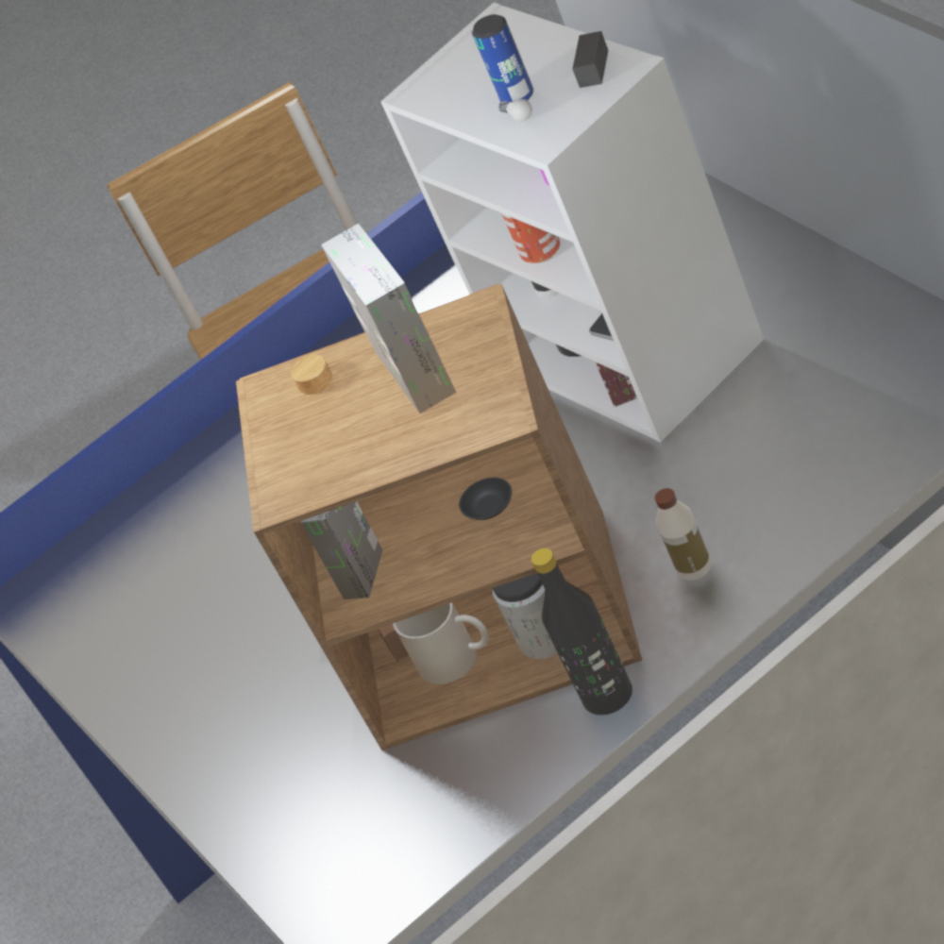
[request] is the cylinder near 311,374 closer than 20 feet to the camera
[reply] yes
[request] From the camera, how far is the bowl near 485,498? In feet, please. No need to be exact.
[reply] around 12 feet
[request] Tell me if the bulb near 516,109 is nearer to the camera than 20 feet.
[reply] yes
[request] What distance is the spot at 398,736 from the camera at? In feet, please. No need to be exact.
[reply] around 12 feet
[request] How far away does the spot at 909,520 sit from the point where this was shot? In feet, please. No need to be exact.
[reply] around 15 feet
